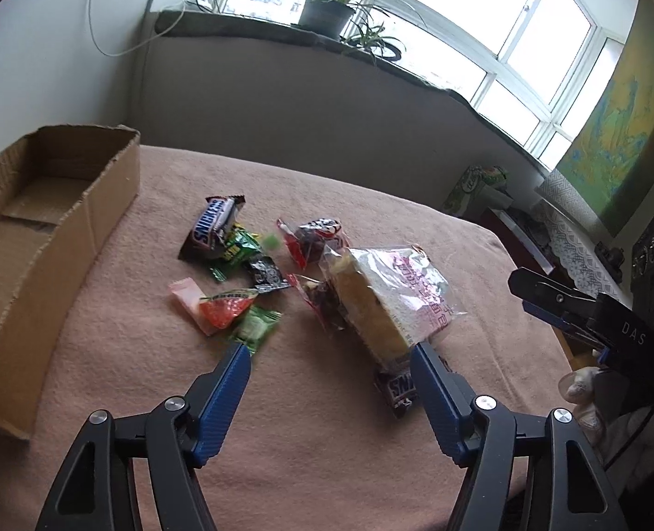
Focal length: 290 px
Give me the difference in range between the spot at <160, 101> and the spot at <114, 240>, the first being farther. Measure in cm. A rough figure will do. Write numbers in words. Thirty-eight centimetres.
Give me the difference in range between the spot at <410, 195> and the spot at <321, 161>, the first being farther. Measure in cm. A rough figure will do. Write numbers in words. Sixteen centimetres.
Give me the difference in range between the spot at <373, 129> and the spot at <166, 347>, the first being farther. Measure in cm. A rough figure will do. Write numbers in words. Sixty-one centimetres.
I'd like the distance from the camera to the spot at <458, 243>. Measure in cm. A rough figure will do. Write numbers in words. Forty centimetres.
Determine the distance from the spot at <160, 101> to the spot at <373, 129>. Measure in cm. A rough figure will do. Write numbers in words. Sixty-one centimetres.
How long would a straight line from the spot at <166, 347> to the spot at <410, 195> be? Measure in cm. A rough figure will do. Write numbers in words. Ninety-six centimetres.
